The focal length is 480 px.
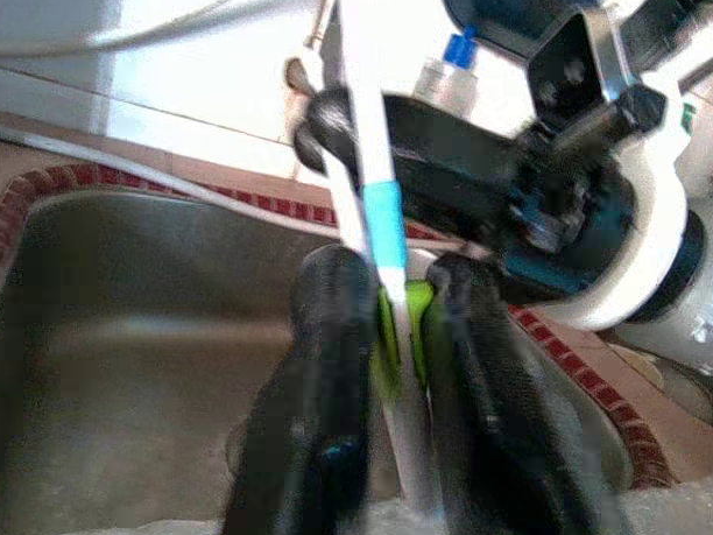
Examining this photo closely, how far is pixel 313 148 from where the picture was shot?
0.465ft

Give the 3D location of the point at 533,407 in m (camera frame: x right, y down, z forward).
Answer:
(0.023, 0.018, 0.061)

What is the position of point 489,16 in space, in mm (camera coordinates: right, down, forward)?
(137, -257, 479)

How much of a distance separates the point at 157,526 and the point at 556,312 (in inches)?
5.61

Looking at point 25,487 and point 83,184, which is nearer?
point 25,487

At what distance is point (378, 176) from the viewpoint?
0.106 meters

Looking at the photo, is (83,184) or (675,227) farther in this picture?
(83,184)

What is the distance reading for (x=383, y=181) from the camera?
4.14 inches

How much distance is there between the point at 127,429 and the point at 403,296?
14.06 inches

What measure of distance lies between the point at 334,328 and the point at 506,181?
0.088m

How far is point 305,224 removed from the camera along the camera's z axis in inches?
17.70

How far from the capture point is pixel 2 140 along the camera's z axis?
35.1cm

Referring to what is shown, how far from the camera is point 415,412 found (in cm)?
9.2

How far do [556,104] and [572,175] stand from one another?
54 millimetres

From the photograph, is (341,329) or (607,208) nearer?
(341,329)

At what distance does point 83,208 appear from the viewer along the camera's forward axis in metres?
0.358

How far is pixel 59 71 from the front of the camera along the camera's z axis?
0.392 metres

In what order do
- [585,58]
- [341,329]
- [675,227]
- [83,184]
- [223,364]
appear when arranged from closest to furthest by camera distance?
[341,329] → [675,227] → [585,58] → [83,184] → [223,364]

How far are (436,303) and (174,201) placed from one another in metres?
0.358

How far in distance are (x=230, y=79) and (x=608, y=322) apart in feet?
1.336

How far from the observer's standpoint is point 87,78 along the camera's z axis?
15.83 inches

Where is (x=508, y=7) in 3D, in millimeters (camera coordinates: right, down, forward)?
(153, -261, 469)

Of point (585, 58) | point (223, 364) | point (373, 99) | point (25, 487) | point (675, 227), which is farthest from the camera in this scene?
point (223, 364)
